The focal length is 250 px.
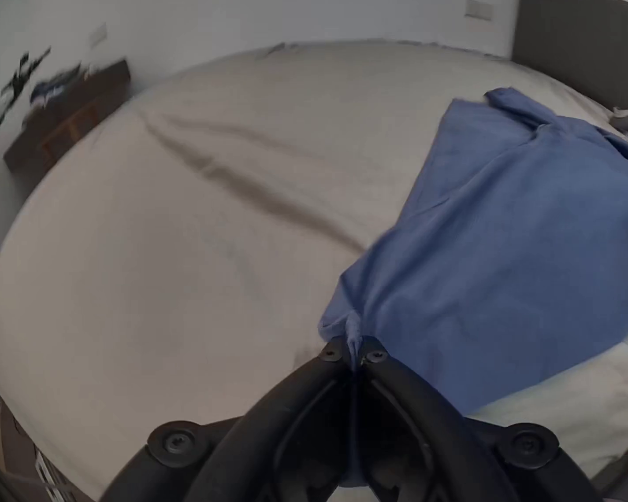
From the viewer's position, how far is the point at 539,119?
9.30 inches

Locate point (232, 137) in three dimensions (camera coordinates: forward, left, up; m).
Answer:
(0.279, 0.104, 0.135)

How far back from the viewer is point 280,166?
225 mm

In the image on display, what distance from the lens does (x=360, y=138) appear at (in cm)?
23.8

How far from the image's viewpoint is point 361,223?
0.172 m

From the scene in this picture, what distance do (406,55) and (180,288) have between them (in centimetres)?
79.5

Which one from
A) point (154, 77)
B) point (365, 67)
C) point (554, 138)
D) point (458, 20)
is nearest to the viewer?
point (554, 138)

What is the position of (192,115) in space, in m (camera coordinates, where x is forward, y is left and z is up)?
(0.372, 0.224, 0.231)

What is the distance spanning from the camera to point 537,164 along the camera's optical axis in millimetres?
181

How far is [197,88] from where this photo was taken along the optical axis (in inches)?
20.63

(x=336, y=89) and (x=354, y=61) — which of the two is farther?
(x=354, y=61)

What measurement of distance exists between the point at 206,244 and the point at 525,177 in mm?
291

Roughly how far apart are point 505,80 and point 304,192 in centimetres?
64.6

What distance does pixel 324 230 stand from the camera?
0.585ft

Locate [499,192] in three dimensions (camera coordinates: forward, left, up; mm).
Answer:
(167, -154, 48)

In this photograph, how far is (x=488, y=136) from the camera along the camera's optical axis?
0.220m

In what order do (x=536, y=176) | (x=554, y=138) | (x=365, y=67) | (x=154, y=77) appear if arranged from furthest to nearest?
(x=154, y=77)
(x=365, y=67)
(x=554, y=138)
(x=536, y=176)

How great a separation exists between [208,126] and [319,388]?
1.199ft

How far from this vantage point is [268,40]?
953 millimetres

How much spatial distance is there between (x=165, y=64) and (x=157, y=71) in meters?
0.071

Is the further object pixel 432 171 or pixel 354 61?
pixel 354 61

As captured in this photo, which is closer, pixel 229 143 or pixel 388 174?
pixel 388 174

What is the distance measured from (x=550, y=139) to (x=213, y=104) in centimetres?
54.5
